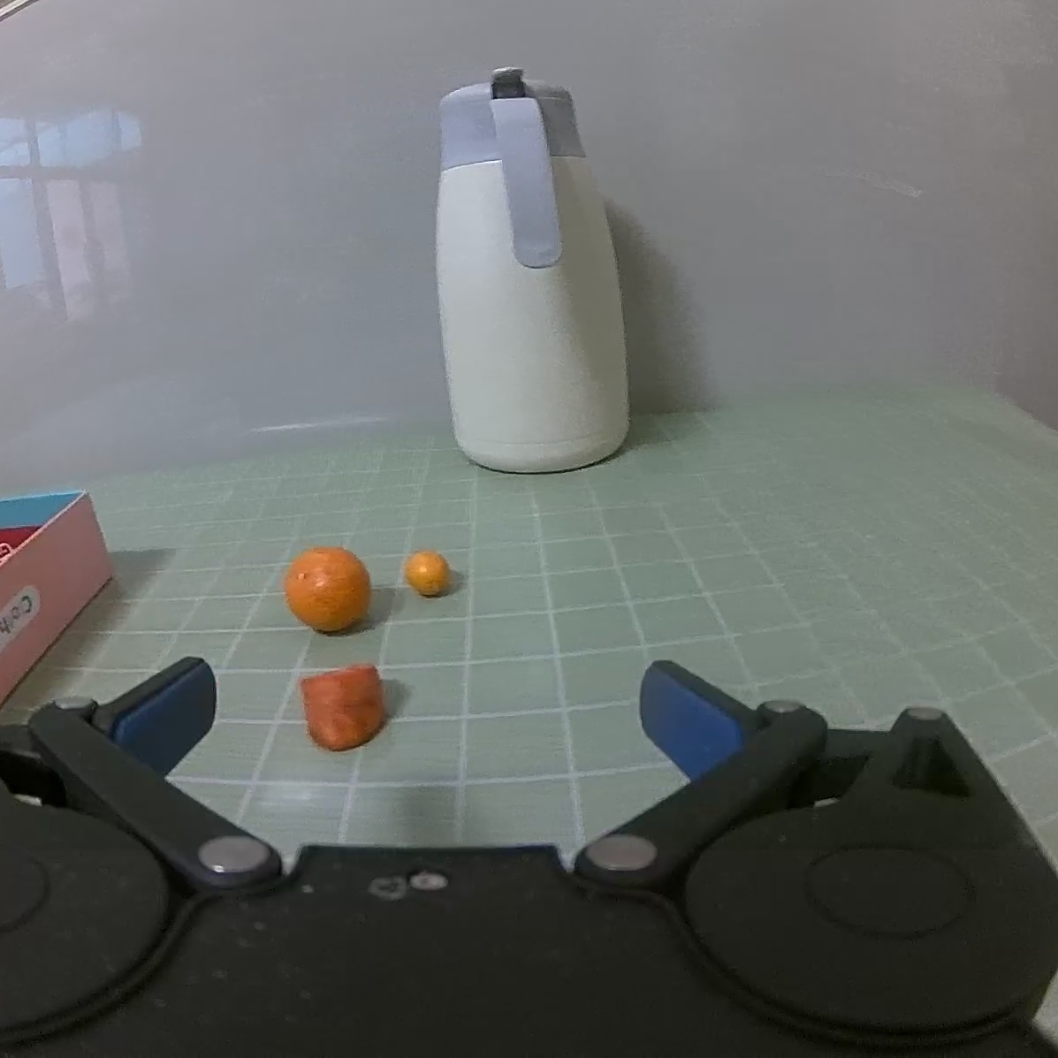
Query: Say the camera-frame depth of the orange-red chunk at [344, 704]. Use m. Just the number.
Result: 0.228
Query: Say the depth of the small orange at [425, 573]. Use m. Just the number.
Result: 0.315
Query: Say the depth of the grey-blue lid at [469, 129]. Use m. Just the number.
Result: 0.371
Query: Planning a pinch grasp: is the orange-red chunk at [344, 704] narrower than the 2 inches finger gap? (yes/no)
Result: Yes.
